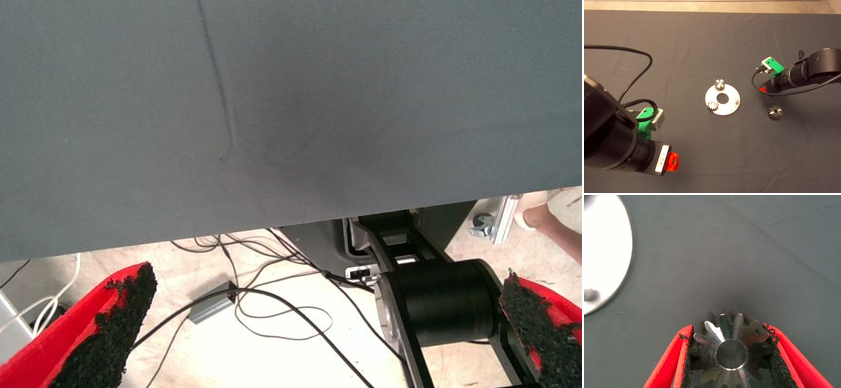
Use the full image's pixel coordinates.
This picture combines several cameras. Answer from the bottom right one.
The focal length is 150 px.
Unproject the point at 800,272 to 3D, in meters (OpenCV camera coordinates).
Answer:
(0.082, -0.016, 0.147)

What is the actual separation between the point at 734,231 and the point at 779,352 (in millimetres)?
110

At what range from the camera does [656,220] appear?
0.456 feet

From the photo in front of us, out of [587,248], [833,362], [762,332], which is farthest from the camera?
[833,362]

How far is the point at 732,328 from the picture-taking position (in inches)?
3.03

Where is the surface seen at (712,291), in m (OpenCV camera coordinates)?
(-0.003, 0.002, 0.145)

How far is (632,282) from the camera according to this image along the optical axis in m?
0.141

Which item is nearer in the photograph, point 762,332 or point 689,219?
point 762,332

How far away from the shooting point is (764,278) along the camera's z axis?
14.6cm

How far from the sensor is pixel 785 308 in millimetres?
149

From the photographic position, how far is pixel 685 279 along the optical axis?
0.143m

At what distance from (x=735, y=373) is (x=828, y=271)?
0.137 m

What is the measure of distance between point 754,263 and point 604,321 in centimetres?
15.0

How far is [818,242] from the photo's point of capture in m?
0.146

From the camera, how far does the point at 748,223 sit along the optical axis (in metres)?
0.142

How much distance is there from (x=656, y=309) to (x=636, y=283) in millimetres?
30

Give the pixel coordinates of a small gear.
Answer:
[730, 350]

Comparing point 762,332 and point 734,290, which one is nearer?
point 762,332
